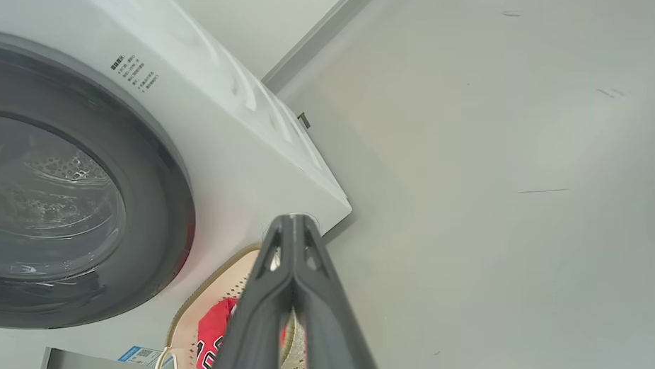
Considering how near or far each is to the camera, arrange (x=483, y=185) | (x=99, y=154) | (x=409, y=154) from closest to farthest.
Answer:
(x=99, y=154) → (x=483, y=185) → (x=409, y=154)

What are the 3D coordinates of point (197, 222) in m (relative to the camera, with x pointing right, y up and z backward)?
(-0.191, -0.056, -0.488)

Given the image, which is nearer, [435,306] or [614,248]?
[614,248]

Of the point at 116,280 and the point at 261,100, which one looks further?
the point at 261,100

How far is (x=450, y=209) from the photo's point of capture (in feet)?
1.731

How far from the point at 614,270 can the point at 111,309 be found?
63.7 cm

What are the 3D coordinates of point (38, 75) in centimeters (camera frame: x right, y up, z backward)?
(-26.6, 10.2, -28.4)

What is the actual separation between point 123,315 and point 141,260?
17.7cm

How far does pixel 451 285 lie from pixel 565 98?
11.79 inches

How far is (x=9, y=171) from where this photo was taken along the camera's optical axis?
14.90 inches

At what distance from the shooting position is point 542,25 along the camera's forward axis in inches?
23.74

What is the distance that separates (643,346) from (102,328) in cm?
71.8

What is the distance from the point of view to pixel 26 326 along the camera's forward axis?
0.457m

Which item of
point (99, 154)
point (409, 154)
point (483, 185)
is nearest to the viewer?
point (99, 154)

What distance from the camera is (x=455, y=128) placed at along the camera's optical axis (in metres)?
0.598

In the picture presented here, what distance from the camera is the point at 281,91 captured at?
106.2 centimetres

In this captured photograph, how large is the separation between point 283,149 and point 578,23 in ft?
1.581

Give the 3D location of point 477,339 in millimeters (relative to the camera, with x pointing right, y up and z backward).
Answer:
(171, -179, -420)

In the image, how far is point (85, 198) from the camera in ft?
1.433

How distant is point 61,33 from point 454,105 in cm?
56.8

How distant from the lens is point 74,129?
33.9 cm

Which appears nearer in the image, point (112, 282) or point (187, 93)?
point (187, 93)

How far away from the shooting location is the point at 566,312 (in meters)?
0.387
